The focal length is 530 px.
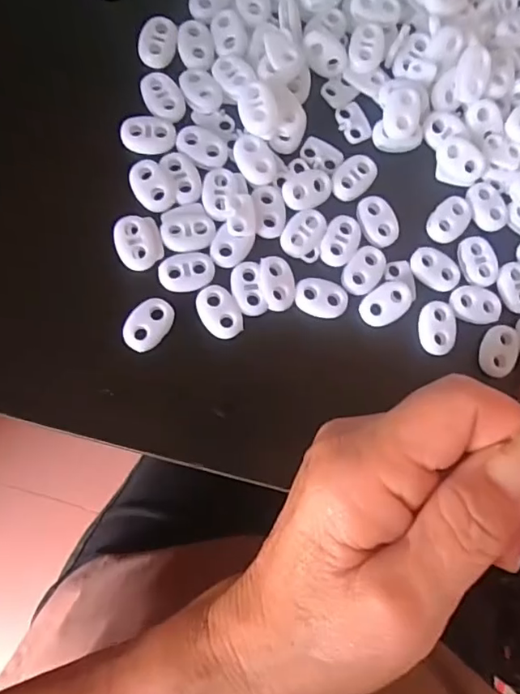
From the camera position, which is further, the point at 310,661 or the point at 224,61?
the point at 224,61

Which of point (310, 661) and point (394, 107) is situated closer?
point (310, 661)

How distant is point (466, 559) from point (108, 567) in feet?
0.91

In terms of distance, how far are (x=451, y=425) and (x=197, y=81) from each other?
177 mm

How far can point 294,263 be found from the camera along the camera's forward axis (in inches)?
8.81

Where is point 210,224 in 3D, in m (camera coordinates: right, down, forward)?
(-0.021, -0.051, 0.220)

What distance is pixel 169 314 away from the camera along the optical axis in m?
0.21

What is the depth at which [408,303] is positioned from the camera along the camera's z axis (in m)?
0.22

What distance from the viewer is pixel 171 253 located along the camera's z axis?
0.715 feet

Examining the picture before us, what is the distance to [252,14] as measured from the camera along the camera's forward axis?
233mm

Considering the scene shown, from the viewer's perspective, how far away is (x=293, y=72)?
0.750 feet

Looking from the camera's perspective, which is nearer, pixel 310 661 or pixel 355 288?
pixel 310 661

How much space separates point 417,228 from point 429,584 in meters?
0.15

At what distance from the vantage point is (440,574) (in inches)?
5.38

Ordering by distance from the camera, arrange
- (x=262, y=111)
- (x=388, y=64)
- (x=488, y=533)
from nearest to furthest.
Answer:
1. (x=488, y=533)
2. (x=262, y=111)
3. (x=388, y=64)

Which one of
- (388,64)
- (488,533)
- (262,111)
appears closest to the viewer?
(488,533)

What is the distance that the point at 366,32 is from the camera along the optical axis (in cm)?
23.3

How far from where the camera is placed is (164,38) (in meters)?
0.23

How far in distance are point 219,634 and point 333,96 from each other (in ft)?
0.72

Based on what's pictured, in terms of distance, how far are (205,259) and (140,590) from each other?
0.22 m

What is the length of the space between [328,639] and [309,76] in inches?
8.64

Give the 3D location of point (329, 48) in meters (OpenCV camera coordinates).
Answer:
(0.030, -0.130, 0.232)

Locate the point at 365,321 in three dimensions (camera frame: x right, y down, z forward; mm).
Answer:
(45, -11, 223)
